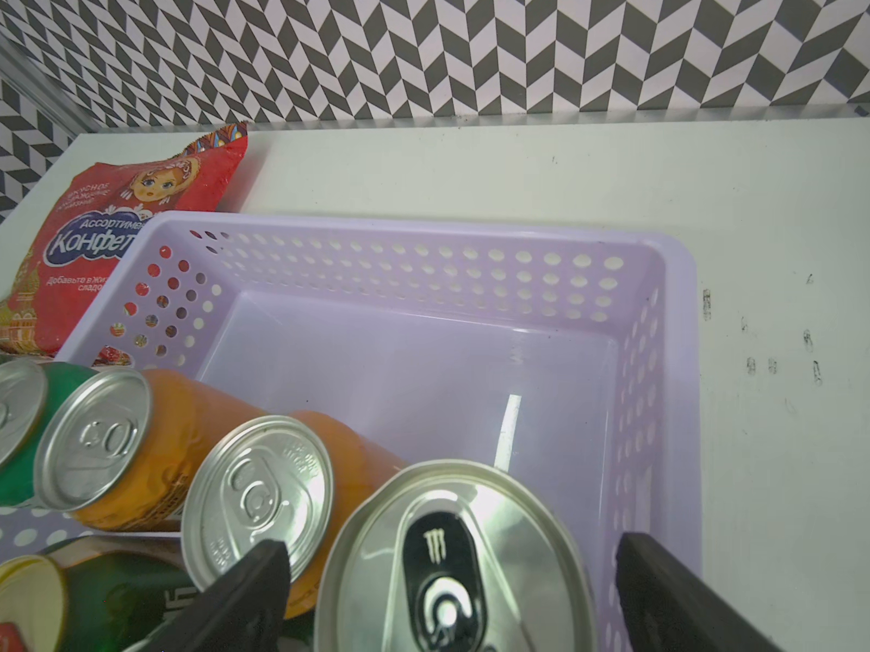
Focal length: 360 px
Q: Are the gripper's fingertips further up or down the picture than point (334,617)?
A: up
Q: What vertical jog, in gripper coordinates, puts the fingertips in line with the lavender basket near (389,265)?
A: up by 25 mm
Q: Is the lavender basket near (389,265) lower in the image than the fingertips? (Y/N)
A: N
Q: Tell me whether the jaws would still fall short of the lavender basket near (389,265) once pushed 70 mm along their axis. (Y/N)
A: Y
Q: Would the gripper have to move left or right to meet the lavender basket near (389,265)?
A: left
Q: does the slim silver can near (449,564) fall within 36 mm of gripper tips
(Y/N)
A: Y
